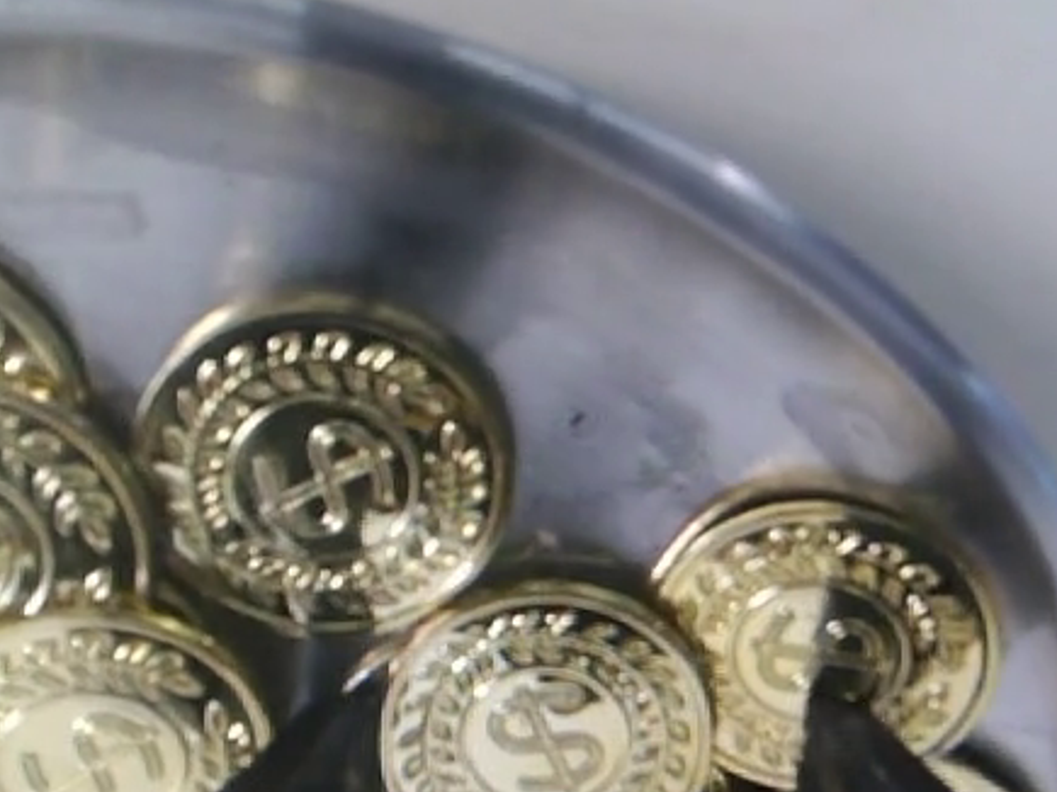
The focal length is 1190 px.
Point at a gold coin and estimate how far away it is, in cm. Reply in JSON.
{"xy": [326, 443], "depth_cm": 10.9}
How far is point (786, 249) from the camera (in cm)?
10.7
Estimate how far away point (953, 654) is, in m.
0.120
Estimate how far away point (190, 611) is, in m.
0.114
